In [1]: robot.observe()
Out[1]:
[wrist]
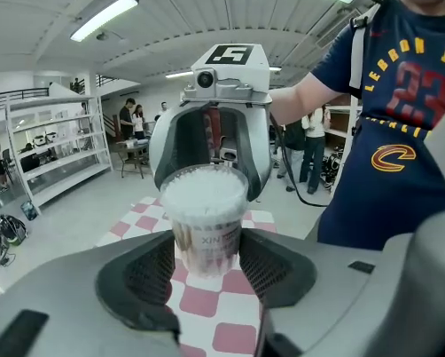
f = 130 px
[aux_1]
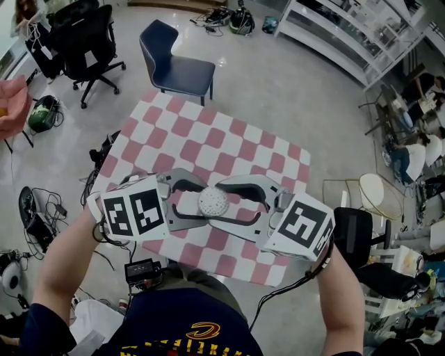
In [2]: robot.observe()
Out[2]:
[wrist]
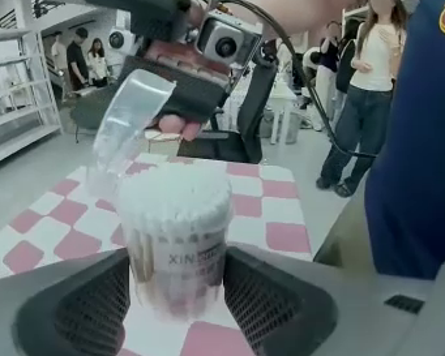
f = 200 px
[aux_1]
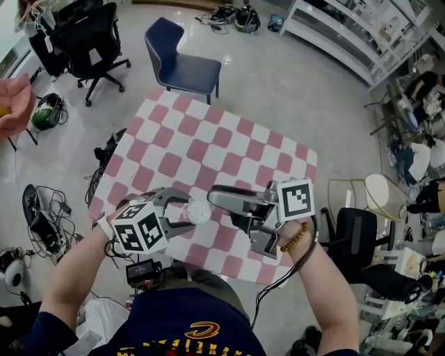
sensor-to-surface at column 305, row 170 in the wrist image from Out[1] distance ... 2.3 m
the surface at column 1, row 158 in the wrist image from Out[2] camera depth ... 1.6 m
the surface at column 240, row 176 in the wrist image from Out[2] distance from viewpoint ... 0.5 m
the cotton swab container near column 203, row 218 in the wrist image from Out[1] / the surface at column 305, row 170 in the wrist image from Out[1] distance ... 2.7 m
